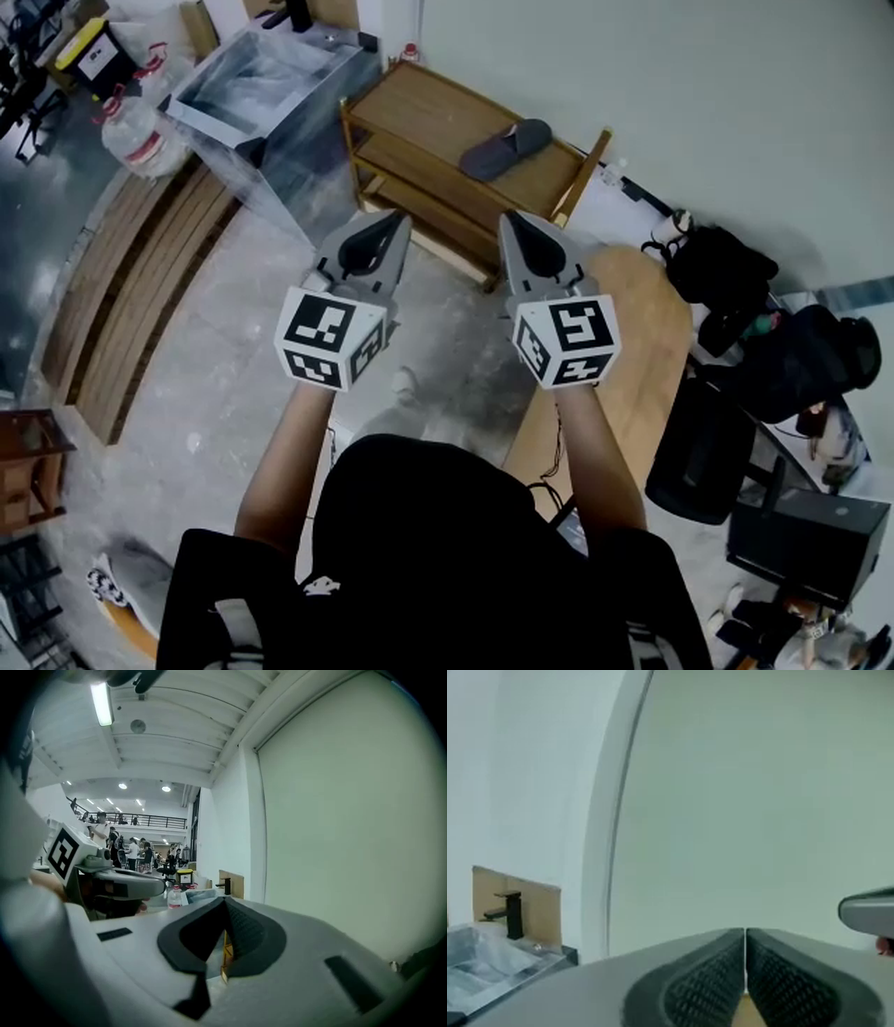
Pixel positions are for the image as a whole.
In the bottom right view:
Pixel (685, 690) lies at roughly 0.97 metres from the camera.
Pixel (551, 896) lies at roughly 0.84 metres from the camera.
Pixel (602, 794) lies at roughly 0.89 metres from the camera.
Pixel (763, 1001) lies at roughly 0.09 metres from the camera.
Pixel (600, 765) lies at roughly 0.84 metres from the camera.
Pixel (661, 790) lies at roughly 0.96 metres from the camera.
